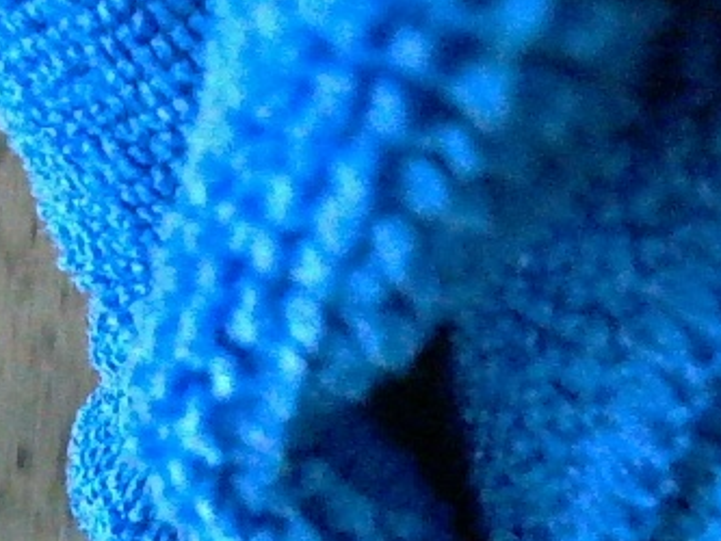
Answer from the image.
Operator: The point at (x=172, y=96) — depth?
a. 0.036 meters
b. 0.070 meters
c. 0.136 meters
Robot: b. 0.070 meters
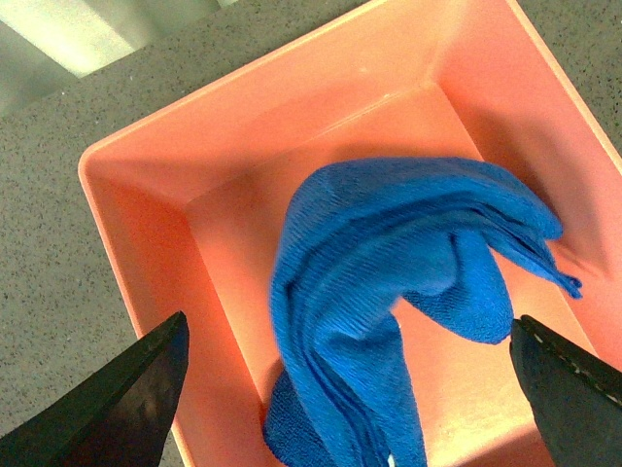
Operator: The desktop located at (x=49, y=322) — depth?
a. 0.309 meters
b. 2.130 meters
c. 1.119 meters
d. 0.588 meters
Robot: a. 0.309 meters
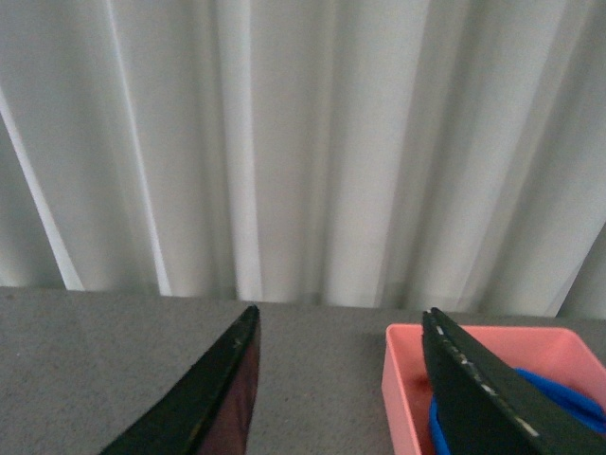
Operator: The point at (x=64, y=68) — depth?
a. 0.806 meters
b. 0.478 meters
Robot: b. 0.478 meters
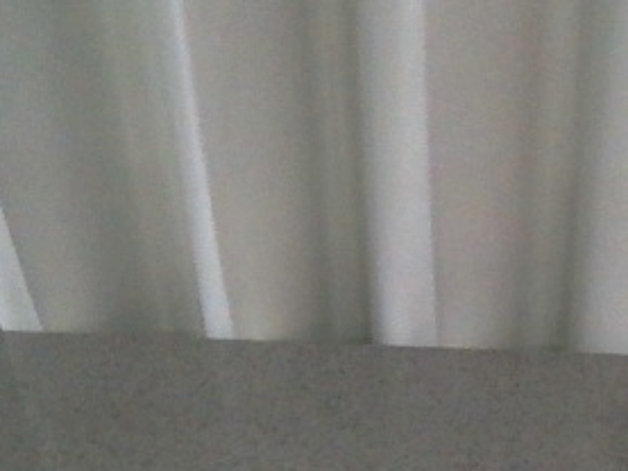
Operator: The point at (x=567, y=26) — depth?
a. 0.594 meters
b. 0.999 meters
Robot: a. 0.594 meters
